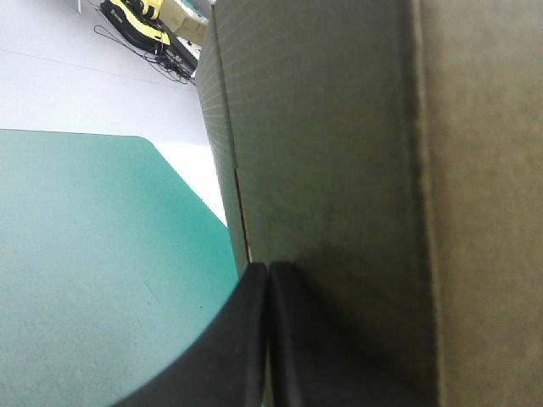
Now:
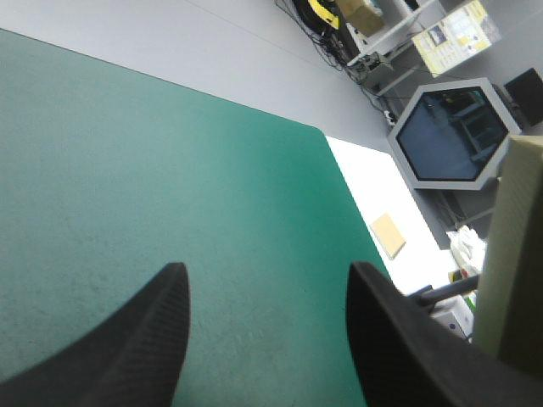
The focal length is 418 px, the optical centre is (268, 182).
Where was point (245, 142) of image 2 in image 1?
[40, 170]
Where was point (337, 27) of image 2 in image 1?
[168, 42]
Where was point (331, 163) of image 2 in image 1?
[163, 167]
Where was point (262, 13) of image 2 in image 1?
[83, 44]
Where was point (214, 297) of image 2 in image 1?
[17, 348]
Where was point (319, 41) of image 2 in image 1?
[155, 60]
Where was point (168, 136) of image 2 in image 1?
out of view
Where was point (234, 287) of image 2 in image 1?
[47, 328]
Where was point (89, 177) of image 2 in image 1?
out of view
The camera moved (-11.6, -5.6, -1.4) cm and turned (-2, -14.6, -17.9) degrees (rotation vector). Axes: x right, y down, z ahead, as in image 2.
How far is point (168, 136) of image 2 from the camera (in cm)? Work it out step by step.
Match in image 1: out of view, so can't triangulate
Depth by eye ≈ 61.8 cm
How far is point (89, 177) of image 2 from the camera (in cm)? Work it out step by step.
Match in image 1: out of view, so can't triangulate
Depth by eye ≈ 48.6 cm
